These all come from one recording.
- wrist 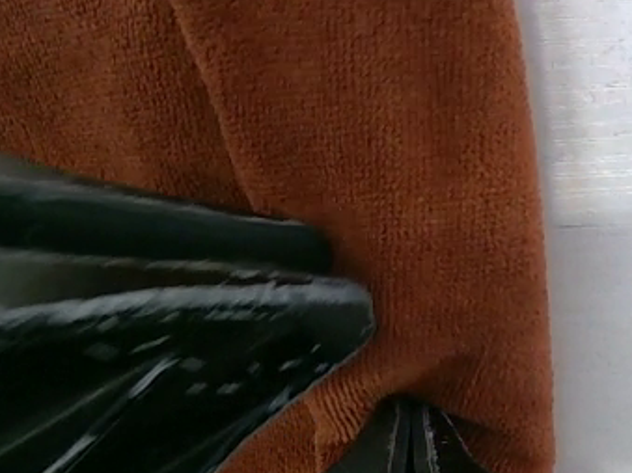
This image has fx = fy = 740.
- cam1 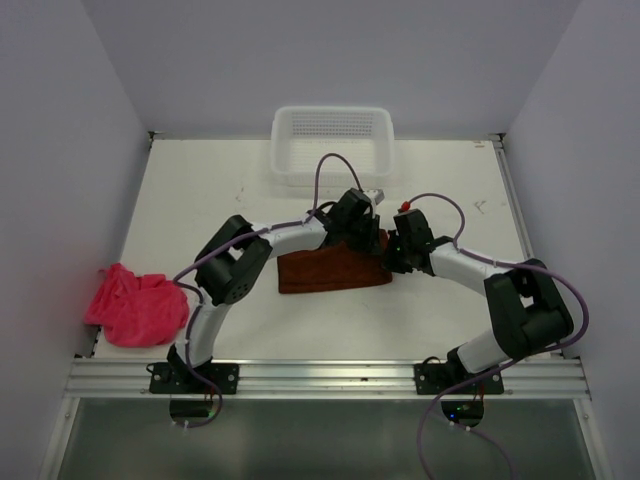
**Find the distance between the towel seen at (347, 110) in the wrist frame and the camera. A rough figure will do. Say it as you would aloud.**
Twelve centimetres

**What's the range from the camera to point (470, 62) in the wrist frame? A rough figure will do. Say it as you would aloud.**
Twelve centimetres

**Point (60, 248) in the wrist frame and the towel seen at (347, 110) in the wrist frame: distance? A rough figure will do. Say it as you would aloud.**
Five centimetres

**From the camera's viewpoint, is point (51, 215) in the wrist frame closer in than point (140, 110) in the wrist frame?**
Yes

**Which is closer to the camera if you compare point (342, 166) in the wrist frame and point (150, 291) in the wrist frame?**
Point (150, 291) in the wrist frame

